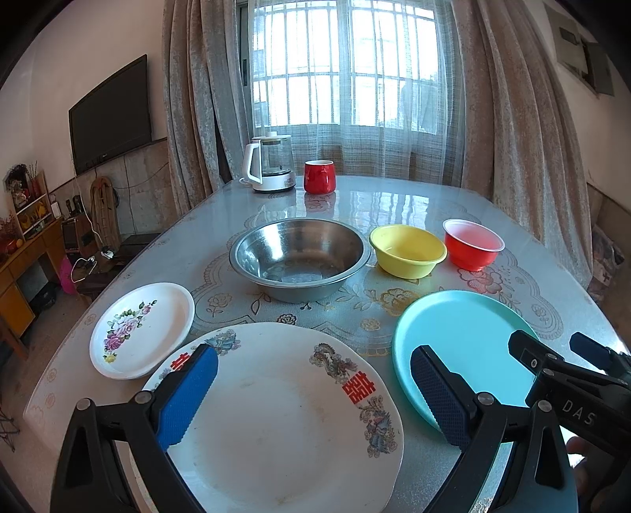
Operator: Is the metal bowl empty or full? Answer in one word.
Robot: empty
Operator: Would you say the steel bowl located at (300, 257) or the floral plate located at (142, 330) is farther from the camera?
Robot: The steel bowl.
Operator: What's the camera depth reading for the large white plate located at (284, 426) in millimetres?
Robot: Around 161 millimeters.
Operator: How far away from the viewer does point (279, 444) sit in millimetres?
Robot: Around 148 millimeters.
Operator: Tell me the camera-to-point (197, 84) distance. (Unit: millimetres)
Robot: Around 724 millimeters.
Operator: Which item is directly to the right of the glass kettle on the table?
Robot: a red cup
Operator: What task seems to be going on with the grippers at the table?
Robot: arranging or sorting dishes
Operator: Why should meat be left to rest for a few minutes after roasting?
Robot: Resting lets the juices settle back into the meat, so it stays moist when cut.
